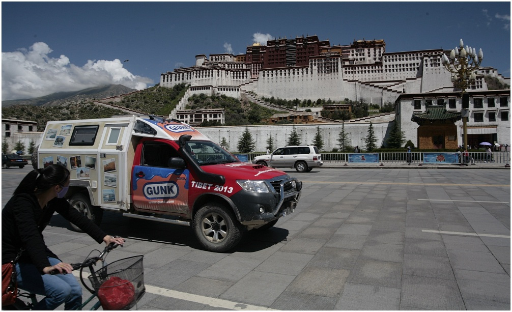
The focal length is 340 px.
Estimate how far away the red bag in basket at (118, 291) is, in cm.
274.2
